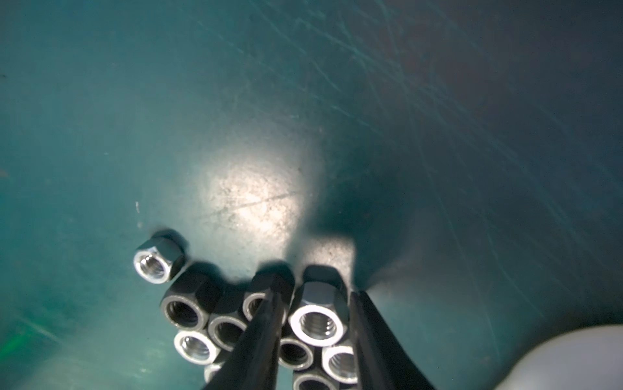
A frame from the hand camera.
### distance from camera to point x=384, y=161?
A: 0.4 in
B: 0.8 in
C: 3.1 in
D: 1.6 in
C

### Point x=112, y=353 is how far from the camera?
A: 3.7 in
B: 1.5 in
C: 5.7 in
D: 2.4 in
C

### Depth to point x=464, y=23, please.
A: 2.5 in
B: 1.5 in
A

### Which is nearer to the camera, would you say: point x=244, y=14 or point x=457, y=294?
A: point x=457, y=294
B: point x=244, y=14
B

